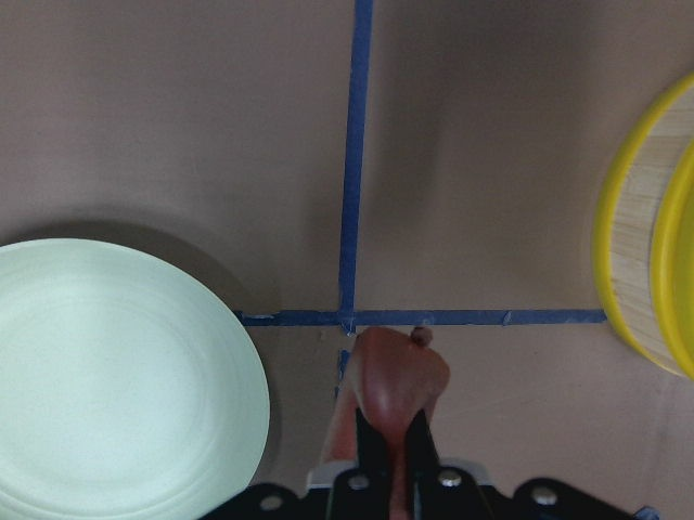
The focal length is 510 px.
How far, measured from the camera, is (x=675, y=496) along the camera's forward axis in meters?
0.402

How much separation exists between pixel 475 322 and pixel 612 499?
199 mm

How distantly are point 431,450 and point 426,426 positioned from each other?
0.41 inches

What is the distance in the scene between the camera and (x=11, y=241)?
0.277 m

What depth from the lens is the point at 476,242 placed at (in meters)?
0.318

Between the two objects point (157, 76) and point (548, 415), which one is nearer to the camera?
point (157, 76)

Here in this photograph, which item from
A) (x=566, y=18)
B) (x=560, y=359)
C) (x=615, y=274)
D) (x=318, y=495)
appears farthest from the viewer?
(x=560, y=359)

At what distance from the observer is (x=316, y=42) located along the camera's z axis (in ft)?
0.892

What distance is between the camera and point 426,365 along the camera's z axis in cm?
15.6

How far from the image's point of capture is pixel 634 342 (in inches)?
12.82

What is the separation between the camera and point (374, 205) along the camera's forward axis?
0.989ft

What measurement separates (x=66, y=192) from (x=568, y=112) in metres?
0.290

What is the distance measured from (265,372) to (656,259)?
23.4 centimetres

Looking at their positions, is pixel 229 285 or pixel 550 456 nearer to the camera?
pixel 229 285

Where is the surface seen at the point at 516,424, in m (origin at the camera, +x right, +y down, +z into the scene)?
(0.114, 0.117, 0.360)

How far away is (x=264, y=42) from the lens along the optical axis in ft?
0.879

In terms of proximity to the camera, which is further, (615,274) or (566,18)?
(615,274)

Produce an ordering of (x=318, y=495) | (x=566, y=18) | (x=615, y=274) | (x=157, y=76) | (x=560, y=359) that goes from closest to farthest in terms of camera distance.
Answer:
(x=318, y=495), (x=157, y=76), (x=566, y=18), (x=615, y=274), (x=560, y=359)

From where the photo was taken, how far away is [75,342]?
287 millimetres

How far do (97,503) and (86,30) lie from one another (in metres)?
0.273

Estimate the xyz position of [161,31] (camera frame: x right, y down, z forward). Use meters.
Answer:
(-0.100, -0.117, 0.259)

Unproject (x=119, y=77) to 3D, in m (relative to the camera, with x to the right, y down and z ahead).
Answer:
(-0.122, -0.095, 0.262)

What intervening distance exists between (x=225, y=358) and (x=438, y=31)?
22.0 cm
